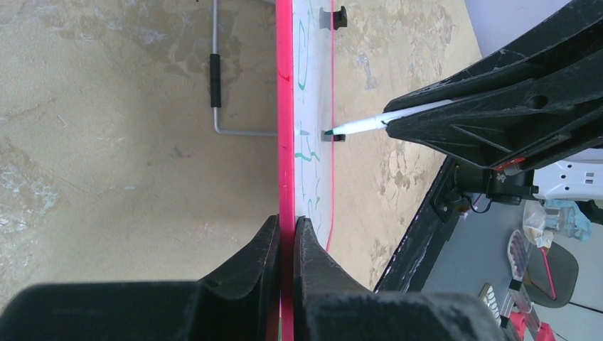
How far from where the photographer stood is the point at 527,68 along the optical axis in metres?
0.17

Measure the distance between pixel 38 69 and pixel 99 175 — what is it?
90 millimetres

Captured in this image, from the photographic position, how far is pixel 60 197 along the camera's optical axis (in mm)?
244

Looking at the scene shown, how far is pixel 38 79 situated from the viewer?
0.761 ft

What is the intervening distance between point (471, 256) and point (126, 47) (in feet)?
2.48

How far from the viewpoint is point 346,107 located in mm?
437

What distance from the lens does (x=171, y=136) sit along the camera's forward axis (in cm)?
29.3

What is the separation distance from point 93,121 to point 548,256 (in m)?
1.68

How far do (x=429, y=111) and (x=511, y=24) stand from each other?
630 mm

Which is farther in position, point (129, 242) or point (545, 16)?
point (545, 16)

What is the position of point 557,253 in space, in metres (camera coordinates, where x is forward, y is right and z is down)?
(1.362, 1.135, 0.365)

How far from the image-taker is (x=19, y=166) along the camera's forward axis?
0.749ft

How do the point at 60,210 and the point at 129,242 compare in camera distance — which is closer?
the point at 60,210

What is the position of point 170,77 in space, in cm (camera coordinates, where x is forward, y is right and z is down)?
(28.9, -13.0, -9.1)

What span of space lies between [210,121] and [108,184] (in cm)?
11.0

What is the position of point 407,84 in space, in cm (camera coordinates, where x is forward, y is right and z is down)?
(52.3, 17.3, -15.3)

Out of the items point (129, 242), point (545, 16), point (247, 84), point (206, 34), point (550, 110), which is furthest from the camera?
point (545, 16)

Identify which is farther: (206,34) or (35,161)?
(206,34)

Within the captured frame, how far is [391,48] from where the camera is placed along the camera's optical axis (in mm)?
492

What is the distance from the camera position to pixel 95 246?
0.26 m

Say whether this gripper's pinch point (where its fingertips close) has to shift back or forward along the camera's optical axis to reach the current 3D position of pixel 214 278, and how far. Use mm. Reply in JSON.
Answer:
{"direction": "back", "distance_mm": 73}

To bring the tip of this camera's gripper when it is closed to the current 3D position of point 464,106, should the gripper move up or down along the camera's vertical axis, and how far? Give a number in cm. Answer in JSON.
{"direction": "up", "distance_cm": 6.3}

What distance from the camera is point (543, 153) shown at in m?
0.19

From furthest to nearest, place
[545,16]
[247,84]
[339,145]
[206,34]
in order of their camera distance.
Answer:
[545,16] > [339,145] > [247,84] > [206,34]

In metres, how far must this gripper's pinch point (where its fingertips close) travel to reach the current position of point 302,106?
0.06

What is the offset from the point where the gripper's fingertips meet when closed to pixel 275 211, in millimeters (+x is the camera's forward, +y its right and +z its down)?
(223, -30, 22)

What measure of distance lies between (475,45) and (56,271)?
2.637 feet
